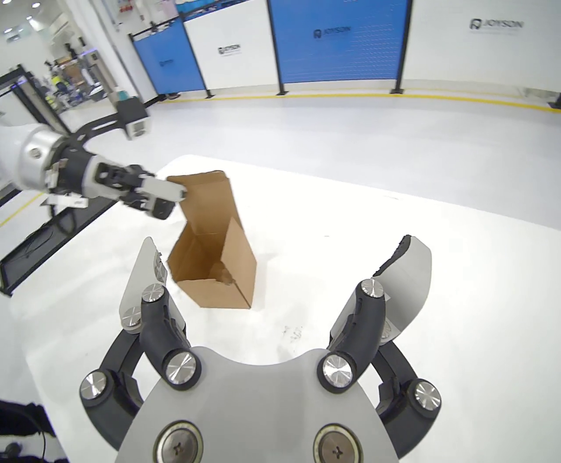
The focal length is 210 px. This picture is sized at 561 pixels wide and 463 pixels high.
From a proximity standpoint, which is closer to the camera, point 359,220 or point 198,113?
point 359,220

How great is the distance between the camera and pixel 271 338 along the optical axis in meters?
0.272

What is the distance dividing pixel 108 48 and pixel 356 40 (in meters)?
3.517

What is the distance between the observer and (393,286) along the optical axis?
8.1cm

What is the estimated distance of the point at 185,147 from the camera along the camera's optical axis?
90.83 inches

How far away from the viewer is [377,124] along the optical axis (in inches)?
71.62

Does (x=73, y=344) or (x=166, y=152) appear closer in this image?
(x=73, y=344)

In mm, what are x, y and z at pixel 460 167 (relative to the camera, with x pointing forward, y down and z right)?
(1281, -384, 1292)

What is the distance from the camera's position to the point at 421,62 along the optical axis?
186.9 centimetres

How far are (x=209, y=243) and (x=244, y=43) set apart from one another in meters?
3.217

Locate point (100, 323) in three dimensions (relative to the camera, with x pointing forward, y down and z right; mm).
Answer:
(343, 162, -273)

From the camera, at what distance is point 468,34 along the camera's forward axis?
5.094 ft

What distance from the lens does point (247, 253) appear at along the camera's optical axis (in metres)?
0.309

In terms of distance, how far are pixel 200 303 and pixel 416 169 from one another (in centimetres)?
160.7

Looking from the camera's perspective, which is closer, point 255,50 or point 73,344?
point 73,344

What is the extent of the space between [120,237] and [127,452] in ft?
1.724

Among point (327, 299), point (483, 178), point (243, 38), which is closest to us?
point (327, 299)

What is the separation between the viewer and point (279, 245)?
1.206ft

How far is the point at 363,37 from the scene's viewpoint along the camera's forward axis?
1954mm

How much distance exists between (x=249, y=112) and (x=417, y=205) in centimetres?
267.0

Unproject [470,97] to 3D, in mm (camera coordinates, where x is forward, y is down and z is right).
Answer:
(1785, -1224, 1967)

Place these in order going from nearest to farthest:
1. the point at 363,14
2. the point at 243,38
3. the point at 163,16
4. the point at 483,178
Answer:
the point at 483,178 < the point at 363,14 < the point at 243,38 < the point at 163,16

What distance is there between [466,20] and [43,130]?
288.0 cm
